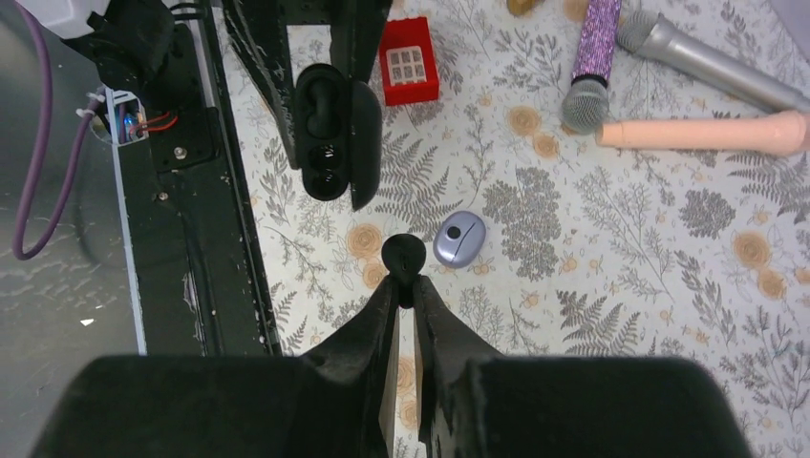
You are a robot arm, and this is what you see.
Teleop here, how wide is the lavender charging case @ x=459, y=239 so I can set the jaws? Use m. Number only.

0.047

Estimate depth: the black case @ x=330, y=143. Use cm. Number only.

19.6

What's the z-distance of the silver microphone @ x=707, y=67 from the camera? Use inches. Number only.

18.9

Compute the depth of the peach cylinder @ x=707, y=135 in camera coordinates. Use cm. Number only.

45.4

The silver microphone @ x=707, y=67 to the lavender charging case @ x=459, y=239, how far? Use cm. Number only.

36.5

